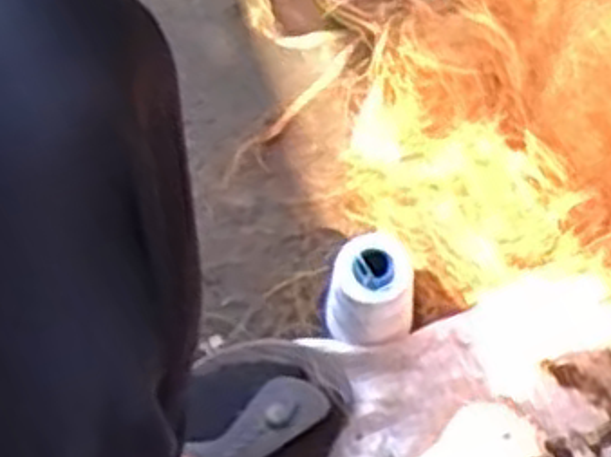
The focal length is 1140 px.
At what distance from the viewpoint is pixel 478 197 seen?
0.775 m

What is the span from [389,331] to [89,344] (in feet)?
1.314

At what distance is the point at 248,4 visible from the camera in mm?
916

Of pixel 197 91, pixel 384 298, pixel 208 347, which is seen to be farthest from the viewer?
pixel 197 91

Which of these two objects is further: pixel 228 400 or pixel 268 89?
pixel 268 89

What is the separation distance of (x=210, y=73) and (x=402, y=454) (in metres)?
0.333

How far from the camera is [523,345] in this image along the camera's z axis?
2.567 feet

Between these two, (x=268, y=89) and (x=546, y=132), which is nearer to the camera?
(x=546, y=132)

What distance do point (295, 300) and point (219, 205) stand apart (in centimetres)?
11.2

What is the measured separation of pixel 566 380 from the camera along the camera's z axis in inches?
30.72

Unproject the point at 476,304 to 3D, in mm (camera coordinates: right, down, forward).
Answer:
(117, 52, 789)

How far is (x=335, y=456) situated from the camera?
0.775 meters

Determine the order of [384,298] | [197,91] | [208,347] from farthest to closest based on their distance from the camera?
1. [197,91]
2. [208,347]
3. [384,298]

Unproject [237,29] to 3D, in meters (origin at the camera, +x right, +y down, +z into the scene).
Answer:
(-0.054, -0.160, 0.911)

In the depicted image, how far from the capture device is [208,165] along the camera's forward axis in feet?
2.889

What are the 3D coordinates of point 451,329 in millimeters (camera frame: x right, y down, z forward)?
(98, 68, 776)

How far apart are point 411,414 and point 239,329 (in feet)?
0.453

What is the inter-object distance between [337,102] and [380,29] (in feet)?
0.249

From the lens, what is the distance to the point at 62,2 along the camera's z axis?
36.4 cm

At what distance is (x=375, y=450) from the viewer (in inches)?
30.38

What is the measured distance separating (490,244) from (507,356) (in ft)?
0.251

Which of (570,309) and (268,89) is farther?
(268,89)

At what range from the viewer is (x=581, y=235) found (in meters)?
0.768
